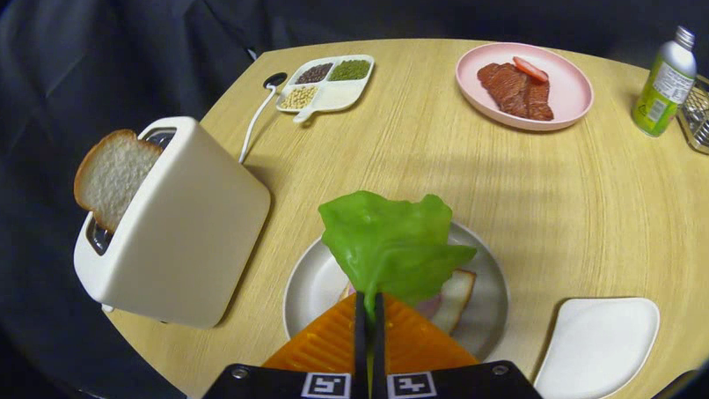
For this image, determine the depth of the surface at (276, 158). Use cm. Number only.
Answer:
41.2
Is the surface at (575, 124) located more distant from the camera compared to the surface at (222, 58)? Write 1 for yes and 0 for no.
Answer:
0
Is the surface at (595, 142) less than 62cm from the camera? Write 1 for yes and 0 for no.
Answer:
1
What's the range from the camera to the surface at (530, 27)? Use cm. Number only.
Answer:
39.3
What's the length of the vector from the surface at (486, 144) to the surface at (222, 58)? Use cm. Number only.
Answer:
88.3
farther from camera: the surface at (486, 32) than the surface at (486, 144)? Write 1 for yes and 0 for no.
Answer:
1
